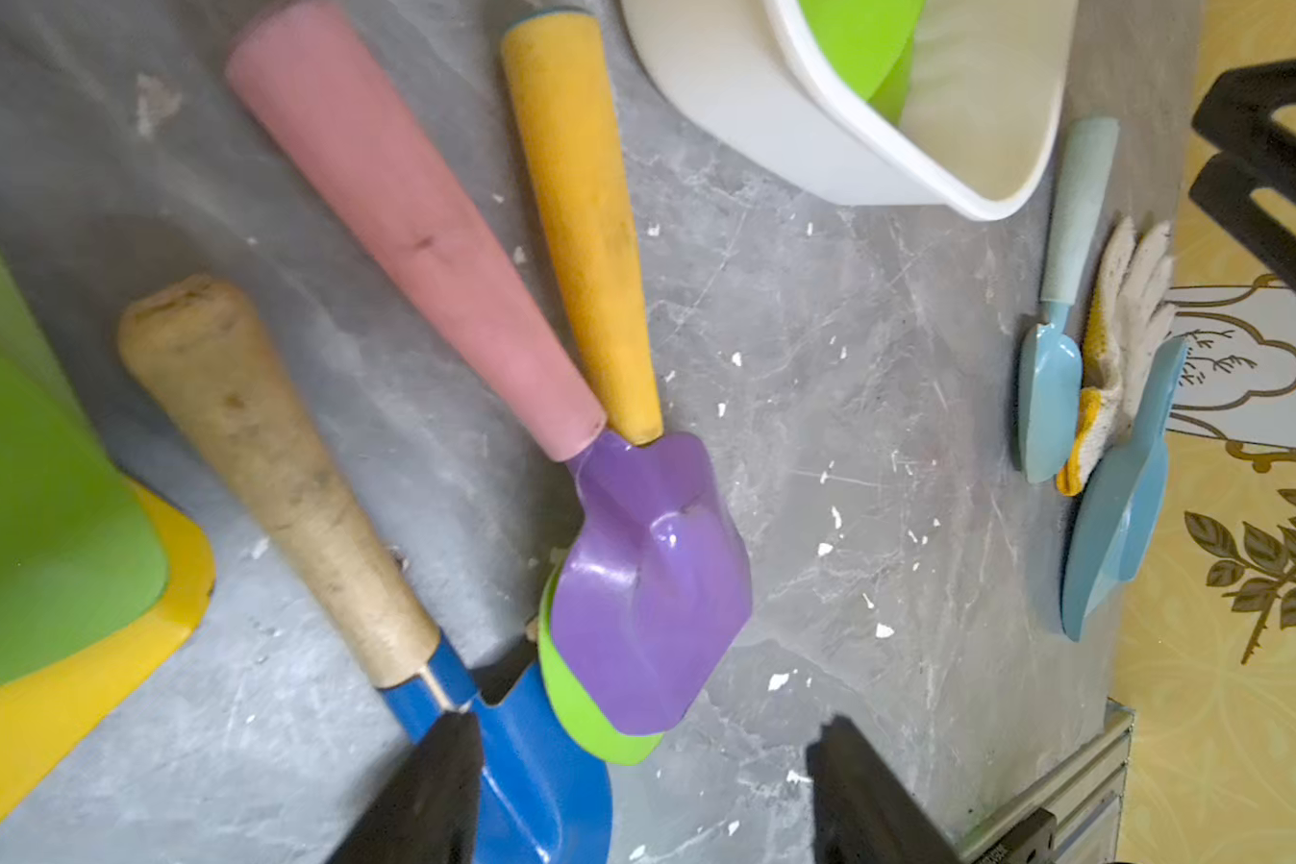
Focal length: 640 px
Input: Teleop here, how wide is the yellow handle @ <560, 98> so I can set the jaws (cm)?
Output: 2.2
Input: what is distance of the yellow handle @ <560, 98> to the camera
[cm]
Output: 15.2
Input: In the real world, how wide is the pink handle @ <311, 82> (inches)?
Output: 0.9
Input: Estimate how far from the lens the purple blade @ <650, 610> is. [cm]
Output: 17.4
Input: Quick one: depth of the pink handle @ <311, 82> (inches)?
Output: 4.7
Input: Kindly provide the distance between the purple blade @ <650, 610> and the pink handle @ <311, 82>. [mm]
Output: 139
